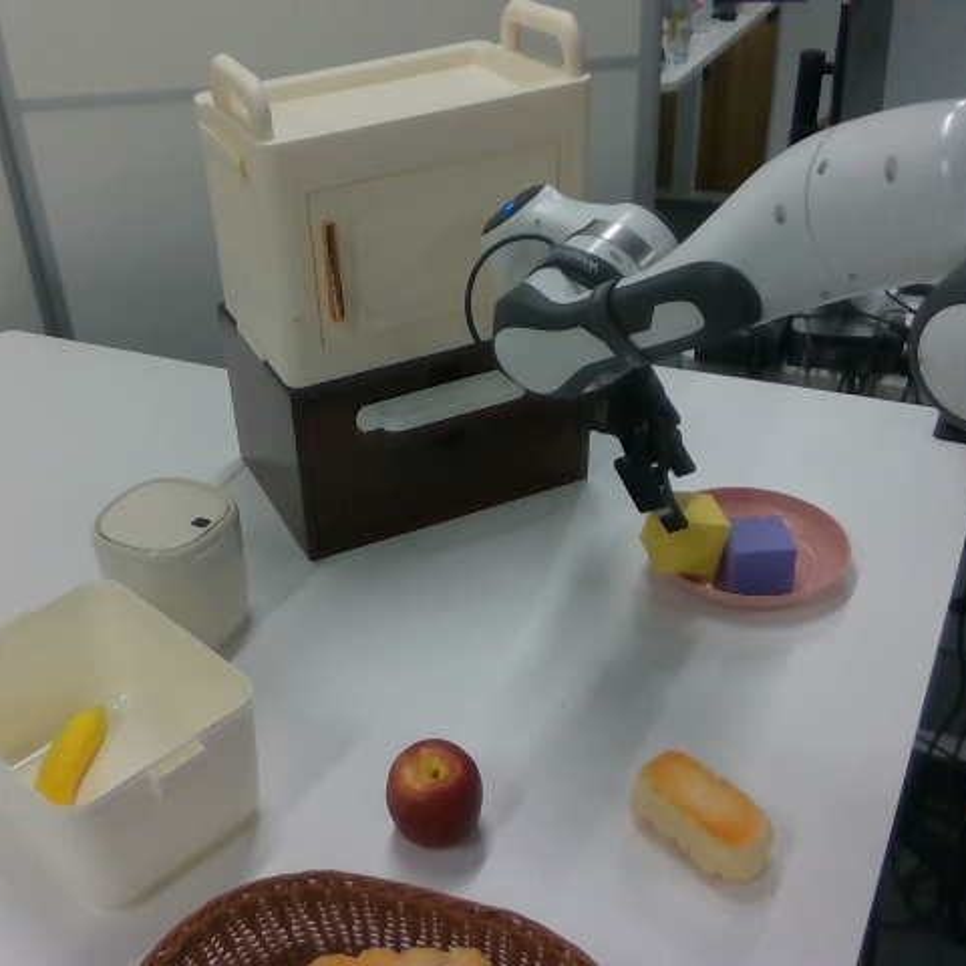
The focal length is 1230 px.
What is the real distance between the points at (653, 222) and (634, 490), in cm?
25.7
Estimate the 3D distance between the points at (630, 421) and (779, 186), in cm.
36.6
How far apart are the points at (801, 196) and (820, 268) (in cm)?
4.7
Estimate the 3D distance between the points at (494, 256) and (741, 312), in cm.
29.5
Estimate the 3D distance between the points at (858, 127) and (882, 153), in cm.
3.9
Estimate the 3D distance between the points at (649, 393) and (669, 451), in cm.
12.7
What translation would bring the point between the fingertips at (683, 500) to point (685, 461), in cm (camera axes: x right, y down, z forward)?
0.9, -3.8, 2.5
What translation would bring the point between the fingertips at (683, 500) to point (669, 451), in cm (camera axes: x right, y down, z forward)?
-0.8, -4.8, 2.4
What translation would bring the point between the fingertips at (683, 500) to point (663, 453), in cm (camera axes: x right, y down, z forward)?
-3.5, -4.4, -5.9
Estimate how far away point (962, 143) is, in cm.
68.3
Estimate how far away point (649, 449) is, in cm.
113.5
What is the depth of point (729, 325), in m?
0.83
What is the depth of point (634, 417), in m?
1.12
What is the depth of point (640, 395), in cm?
111.5
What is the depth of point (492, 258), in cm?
106.8
